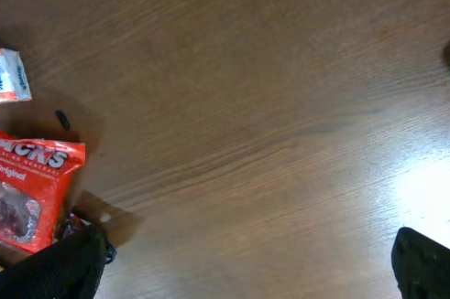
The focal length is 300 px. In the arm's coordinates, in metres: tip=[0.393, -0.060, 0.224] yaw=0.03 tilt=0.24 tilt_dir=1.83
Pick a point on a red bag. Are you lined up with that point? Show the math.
Red bag: at (28, 166)
Spot straight below the gripper: (260, 123)
Gap right in the picture ≈ -0.244 m
Gap up in the picture ≈ -0.045 m
Picture right, in the arm's axes = (cos(yaw), sin(yaw)) = (cos(0.03), sin(0.03)) = (1.000, 0.030)
Picture up, in the arm's axes = (-sin(yaw), cos(yaw)) = (-0.030, 1.000)
Move = gap right × picture right + gap up × picture up = -0.244 × (1.000, 0.030) + (-0.045) × (-0.030, 1.000) = (-0.243, -0.052) m
New position = tip + move = (0.393, -0.060) + (-0.243, -0.052) = (0.150, -0.112) m
Distance to move = √((-0.243)² + (-0.052)²) = 0.249 m
Lined up (within 0.02 m)? 0.249 ≥ 0.02, so no
